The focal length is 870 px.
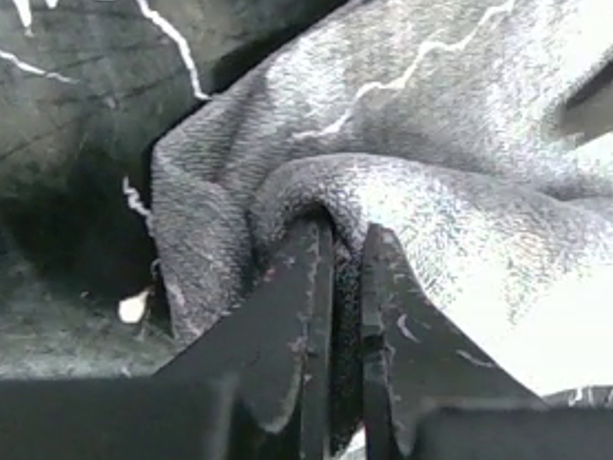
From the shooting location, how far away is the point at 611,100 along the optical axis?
0.613 feet

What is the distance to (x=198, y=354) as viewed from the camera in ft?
0.30

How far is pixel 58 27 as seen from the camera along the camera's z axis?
129 millimetres

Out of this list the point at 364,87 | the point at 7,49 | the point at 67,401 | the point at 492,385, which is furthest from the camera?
the point at 364,87

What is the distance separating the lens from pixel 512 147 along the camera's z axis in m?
0.22

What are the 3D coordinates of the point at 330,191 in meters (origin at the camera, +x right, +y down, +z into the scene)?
(0.004, -0.007, 0.151)

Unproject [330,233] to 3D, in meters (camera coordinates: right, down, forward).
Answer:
(0.004, 0.000, 0.145)

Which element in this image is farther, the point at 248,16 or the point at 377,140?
the point at 377,140

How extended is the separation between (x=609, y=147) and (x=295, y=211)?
14.9 cm

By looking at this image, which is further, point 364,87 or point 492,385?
point 364,87

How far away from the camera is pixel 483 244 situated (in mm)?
176

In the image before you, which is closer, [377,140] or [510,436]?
[510,436]

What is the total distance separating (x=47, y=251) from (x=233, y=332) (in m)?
0.05

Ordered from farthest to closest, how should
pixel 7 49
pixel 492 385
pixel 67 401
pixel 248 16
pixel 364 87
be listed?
pixel 364 87 > pixel 248 16 > pixel 7 49 > pixel 492 385 > pixel 67 401

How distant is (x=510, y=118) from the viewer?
219 millimetres

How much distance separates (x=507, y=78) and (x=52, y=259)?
0.419 feet

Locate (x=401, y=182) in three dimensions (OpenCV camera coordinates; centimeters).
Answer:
(1.8, -0.9, 16.3)

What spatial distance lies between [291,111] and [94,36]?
46 mm

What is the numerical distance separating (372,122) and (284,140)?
0.091ft

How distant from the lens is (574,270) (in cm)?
20.0

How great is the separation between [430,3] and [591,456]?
16.2 cm

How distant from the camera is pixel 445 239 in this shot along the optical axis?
0.17 metres

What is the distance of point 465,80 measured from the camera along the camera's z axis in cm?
20.7
